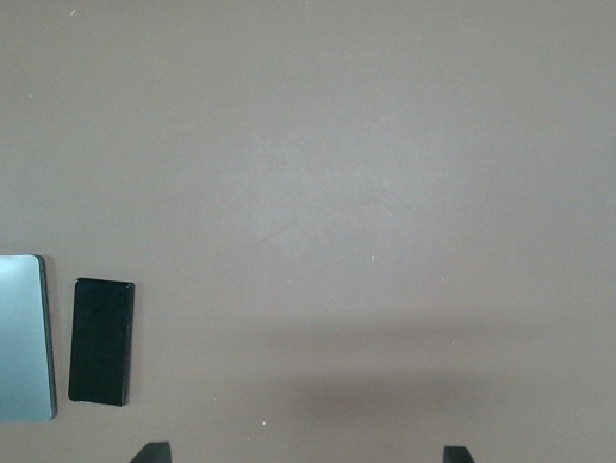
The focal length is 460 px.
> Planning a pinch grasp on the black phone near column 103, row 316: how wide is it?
7.4 cm
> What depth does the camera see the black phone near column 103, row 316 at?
56.7 cm
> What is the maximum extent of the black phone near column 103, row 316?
15.4 cm
